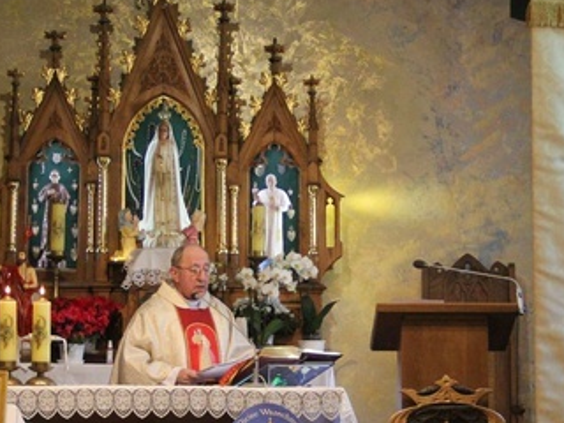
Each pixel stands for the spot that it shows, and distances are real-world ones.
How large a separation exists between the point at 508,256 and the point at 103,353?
3056 millimetres

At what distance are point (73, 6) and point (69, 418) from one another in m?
4.63

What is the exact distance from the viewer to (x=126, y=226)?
10936 mm

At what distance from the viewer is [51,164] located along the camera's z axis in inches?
439

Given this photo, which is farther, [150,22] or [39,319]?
[150,22]

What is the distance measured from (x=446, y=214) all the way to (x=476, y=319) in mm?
4090

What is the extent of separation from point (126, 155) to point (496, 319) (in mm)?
4352

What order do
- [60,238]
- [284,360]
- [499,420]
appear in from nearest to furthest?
[499,420]
[284,360]
[60,238]

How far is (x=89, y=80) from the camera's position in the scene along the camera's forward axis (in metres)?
11.3

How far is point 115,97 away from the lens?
11221 mm

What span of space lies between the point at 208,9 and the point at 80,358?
3029mm

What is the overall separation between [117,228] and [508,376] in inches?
118

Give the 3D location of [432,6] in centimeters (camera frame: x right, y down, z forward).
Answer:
(114, -154, 1172)

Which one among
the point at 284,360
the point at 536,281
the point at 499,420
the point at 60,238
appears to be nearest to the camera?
the point at 536,281

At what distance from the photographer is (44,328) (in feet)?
27.1

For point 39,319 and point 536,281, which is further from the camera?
point 39,319

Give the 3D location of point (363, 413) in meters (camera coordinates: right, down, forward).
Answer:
(0.60, 1.49, 11.37)

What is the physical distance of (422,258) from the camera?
1147 centimetres

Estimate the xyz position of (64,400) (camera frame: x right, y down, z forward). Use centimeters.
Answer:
(-110, 96, 782)

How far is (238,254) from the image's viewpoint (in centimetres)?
1104

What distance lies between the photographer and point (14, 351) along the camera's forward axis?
26.7 feet

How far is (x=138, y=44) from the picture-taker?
36.8 feet

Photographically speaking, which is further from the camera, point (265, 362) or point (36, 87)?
point (36, 87)
